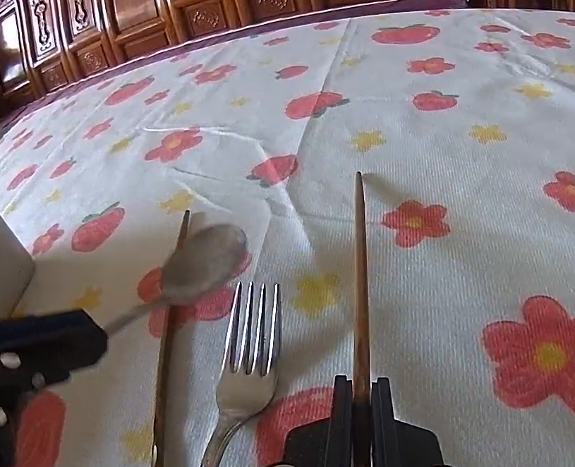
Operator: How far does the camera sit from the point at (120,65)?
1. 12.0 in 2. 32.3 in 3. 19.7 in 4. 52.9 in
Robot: 4
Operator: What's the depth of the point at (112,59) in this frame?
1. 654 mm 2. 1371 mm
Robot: 2
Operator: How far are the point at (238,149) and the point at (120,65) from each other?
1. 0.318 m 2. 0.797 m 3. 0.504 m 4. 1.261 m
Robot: 4
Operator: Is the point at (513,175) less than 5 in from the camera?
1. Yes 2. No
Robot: 2
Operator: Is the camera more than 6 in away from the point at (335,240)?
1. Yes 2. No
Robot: 1
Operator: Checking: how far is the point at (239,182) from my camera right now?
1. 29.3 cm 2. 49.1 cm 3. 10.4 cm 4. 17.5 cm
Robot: 1
